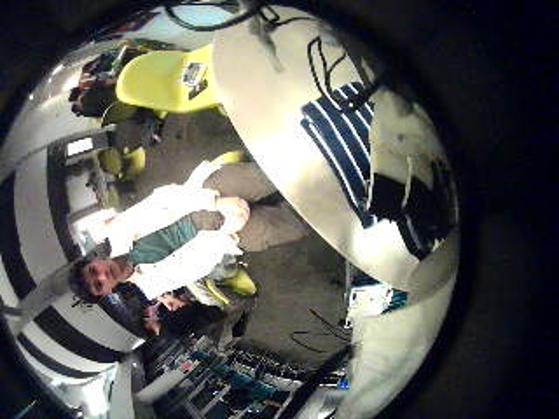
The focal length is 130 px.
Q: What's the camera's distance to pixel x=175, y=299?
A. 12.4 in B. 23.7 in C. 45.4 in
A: C
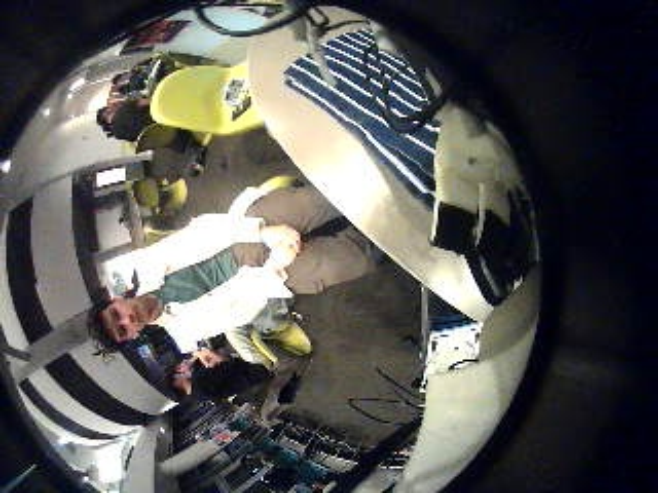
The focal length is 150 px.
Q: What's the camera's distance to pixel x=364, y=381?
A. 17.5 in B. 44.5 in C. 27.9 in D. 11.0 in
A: B
